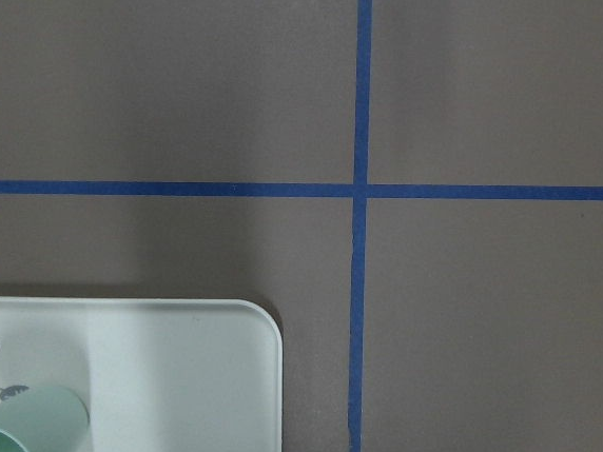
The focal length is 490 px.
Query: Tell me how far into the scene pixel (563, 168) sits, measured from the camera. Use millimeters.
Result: Looks like 353 mm.
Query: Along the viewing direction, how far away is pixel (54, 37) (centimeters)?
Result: Close to 35.1 cm.
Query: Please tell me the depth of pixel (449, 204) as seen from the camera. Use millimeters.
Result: The camera is 357 mm from pixel (449, 204).
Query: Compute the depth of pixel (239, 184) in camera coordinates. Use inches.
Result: The depth is 14.1 in.
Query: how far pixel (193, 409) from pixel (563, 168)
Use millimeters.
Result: Somewhere around 330 mm.
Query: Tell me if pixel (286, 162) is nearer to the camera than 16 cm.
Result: no
